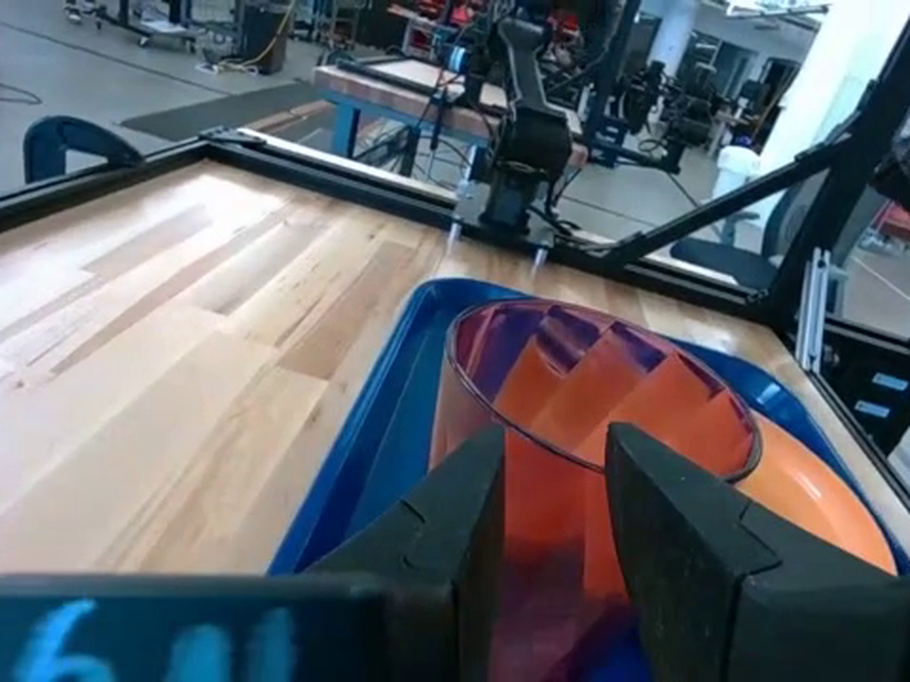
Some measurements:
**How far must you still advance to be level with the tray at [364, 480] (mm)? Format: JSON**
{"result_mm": 199}

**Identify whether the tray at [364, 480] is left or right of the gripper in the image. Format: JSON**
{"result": "left"}

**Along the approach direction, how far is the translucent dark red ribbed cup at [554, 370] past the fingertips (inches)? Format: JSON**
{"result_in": 3.8}

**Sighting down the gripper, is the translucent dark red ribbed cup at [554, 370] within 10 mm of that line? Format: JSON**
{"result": false}

